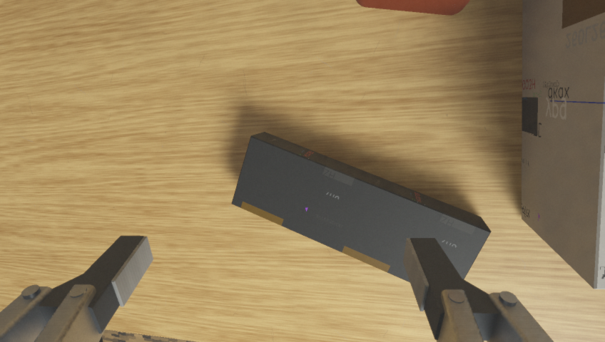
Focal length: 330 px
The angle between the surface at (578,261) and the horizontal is 90°.
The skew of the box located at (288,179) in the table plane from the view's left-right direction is 19°.
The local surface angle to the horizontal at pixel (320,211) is 0°.
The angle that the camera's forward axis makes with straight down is 20°.
